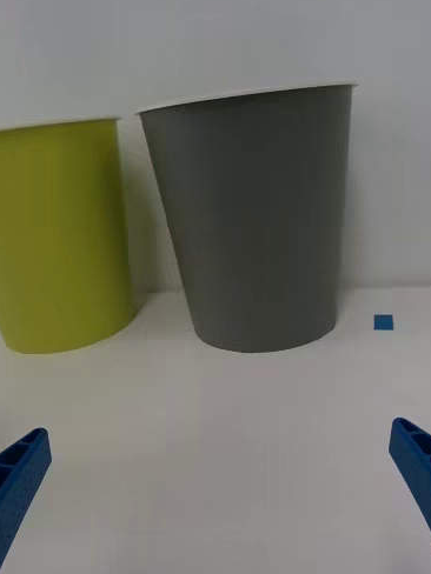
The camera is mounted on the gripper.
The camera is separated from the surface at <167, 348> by 47.7 cm.
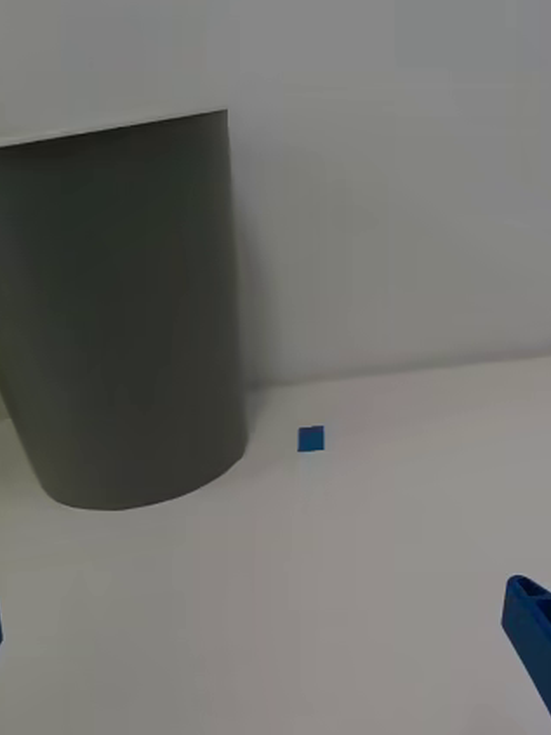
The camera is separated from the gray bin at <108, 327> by 38.8 cm.
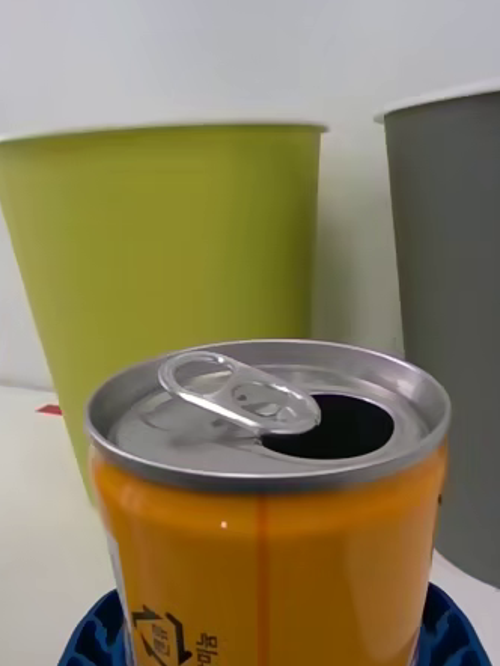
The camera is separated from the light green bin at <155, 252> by 30.1 cm.
